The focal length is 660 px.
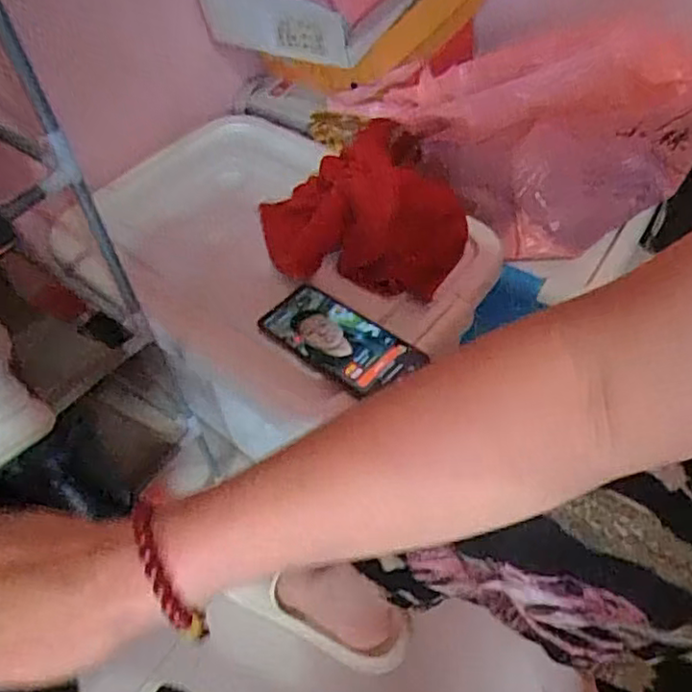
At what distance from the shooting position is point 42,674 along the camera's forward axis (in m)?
0.259

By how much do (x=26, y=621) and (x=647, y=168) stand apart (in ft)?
2.610

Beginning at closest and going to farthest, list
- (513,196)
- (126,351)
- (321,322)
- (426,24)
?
(126,351)
(321,322)
(513,196)
(426,24)

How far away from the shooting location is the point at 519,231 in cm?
80.8

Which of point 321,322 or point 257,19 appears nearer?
point 321,322

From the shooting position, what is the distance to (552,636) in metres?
0.377

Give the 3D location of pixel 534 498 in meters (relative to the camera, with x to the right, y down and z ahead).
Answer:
(0.086, 0.070, 0.300)

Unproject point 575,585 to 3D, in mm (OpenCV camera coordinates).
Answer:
(122, 128, 349)

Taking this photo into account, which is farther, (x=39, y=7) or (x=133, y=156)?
(x=133, y=156)

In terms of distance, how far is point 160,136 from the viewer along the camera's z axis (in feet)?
3.330

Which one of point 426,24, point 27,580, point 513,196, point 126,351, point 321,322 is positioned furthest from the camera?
point 426,24

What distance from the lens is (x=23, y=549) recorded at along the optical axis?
280 millimetres

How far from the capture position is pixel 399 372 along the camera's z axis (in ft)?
2.037

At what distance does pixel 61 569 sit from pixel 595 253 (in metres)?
0.745

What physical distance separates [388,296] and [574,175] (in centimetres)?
29.7

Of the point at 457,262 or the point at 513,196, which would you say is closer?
the point at 457,262

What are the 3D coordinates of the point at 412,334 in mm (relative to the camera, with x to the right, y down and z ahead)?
(69, -11, 673)

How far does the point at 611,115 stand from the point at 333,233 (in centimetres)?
35.2

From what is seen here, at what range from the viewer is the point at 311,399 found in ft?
2.005

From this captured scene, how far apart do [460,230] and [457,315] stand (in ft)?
0.386

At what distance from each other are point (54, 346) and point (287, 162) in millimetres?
421

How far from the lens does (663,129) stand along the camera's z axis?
757mm

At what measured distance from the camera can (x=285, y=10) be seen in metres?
0.766
